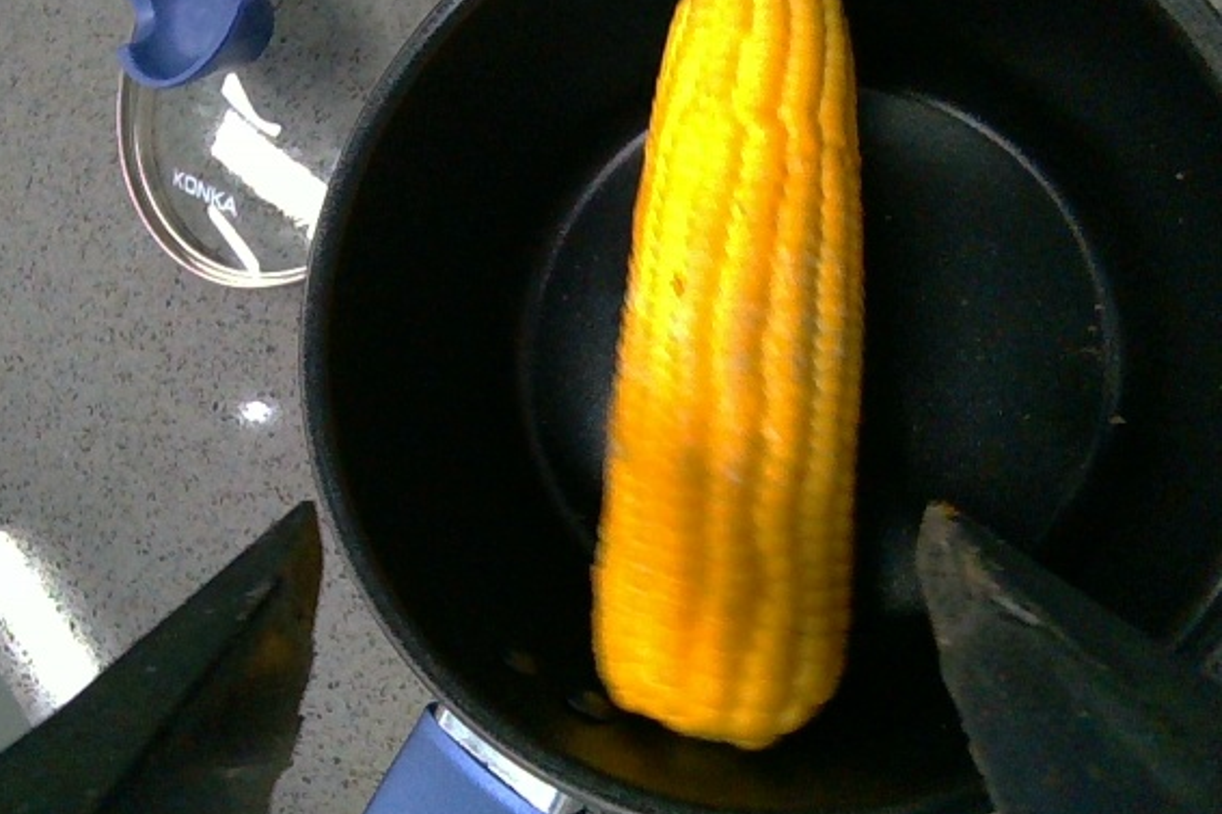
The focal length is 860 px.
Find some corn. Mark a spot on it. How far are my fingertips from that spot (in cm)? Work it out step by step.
Where the fingertips would meet: pixel (599, 523), depth ≈ 10.0 cm
Corn: pixel (737, 344), depth ≈ 16.5 cm
Forward = object depth − fingertip depth = 16.5 − 10.0 = 6.5 cm
Right of the fingertips ≈ 3.2 cm
Down from the fingertips ≈ -2.0 cm
Straight-line distance = √(forward² + right² + down²) = √(6.5² + 3.2² + (-2.0)²) = 7.5 cm
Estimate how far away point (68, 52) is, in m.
0.38
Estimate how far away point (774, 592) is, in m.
0.16
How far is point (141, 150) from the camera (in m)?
0.34
